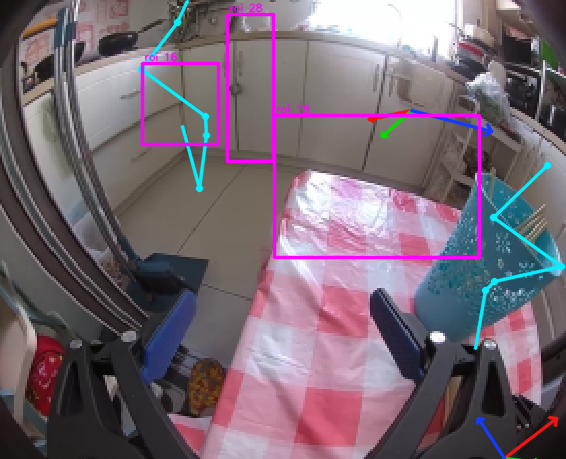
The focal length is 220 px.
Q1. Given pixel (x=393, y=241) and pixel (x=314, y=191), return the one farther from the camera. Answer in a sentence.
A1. Comparing pixel (x=393, y=241) with pixel (x=314, y=191), the object at greater depth is pixel (x=314, y=191).

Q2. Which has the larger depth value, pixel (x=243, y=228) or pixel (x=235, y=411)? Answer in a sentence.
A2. Of the two, pixel (x=243, y=228) and pixel (x=235, y=411), the farther is pixel (x=243, y=228).

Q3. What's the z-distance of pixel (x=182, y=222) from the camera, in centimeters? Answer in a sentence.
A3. From the viewpoint of this photo, pixel (x=182, y=222) is 89.8 cm away.

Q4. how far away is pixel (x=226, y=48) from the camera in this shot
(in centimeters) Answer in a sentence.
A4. From the lens, pixel (x=226, y=48) is about 78.9 cm away.

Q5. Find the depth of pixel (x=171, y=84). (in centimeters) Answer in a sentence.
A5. The range from the camera to pixel (x=171, y=84) is 87.9 cm.

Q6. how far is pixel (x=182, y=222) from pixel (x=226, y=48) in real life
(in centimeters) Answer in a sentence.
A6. The vector from pixel (x=226, y=48) to pixel (x=182, y=222) has a length of 90.4 cm.

